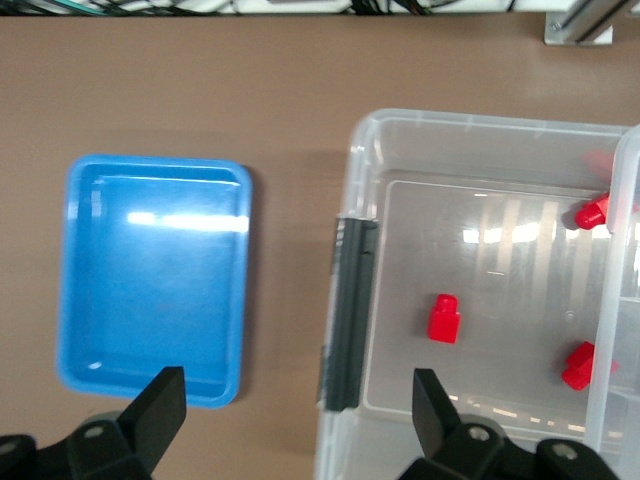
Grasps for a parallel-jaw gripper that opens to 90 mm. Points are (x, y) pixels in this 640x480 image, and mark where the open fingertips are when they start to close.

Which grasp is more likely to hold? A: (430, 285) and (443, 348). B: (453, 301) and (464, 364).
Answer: A

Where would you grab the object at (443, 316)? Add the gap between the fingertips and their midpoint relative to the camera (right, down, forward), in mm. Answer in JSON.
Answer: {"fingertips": [[420, 311], [462, 319]], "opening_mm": 53, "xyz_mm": [152, 91, 497]}

